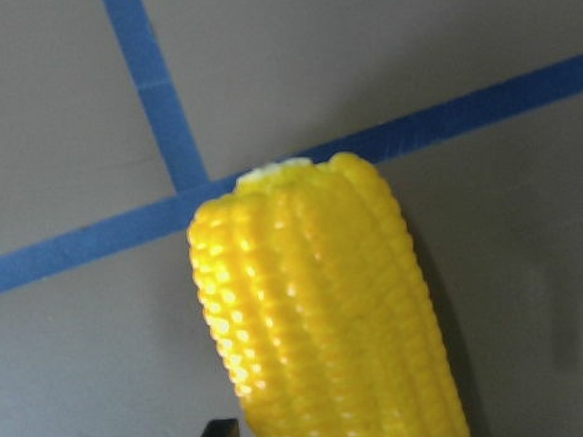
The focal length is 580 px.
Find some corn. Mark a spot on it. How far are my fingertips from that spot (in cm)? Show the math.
Where the fingertips would meet: at (410, 430), depth ≈ 16.0 cm
Corn: at (315, 296), depth ≈ 12.2 cm
Ahead = object depth − fingertip depth = 12.2 − 16.0 = -3.8 cm
Right of the fingertips ≈ -2.3 cm
Down from the fingertips ≈ -4.3 cm
Total distance = √(ahead² + right² + down²) = √((-3.8)² + (-2.3)² + (-4.3)²) = 6.2 cm
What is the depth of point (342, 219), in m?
0.126
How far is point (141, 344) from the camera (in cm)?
16.5
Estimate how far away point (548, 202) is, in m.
0.162
